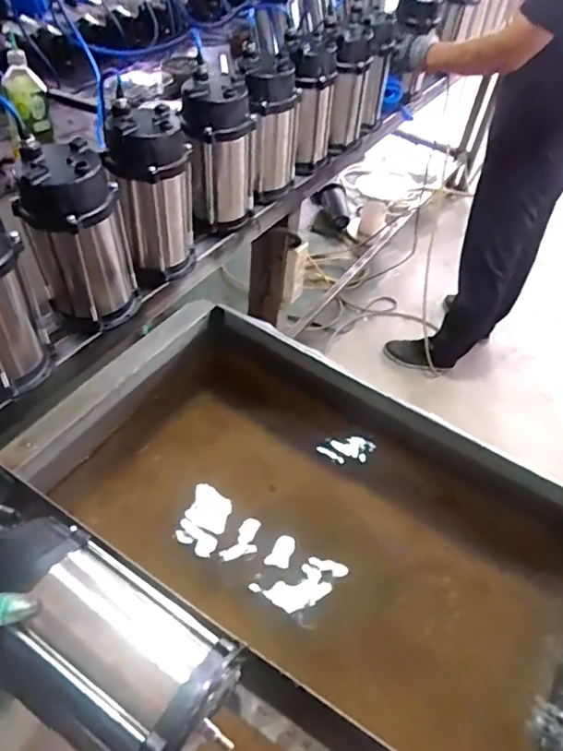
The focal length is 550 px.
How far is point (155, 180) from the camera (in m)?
0.853
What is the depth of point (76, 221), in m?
0.748
